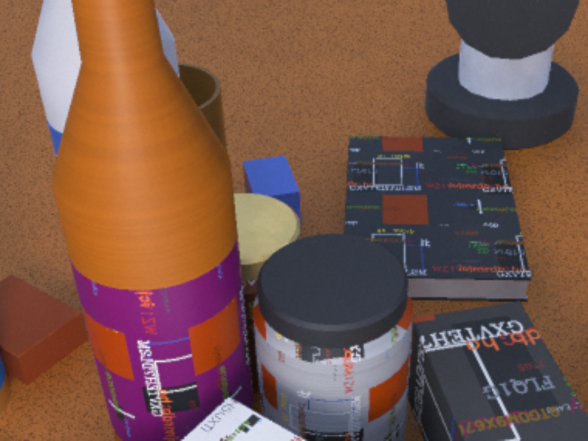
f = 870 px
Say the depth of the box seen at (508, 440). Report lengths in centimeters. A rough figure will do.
40 centimetres
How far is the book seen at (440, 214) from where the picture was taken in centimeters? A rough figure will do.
63 centimetres
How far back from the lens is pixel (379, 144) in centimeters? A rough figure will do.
71 centimetres
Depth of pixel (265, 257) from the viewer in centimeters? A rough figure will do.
46 centimetres
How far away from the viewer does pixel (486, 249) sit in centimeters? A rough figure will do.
59 centimetres
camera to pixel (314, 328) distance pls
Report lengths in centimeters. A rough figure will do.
39 centimetres
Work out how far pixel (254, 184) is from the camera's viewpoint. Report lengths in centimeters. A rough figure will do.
63 centimetres
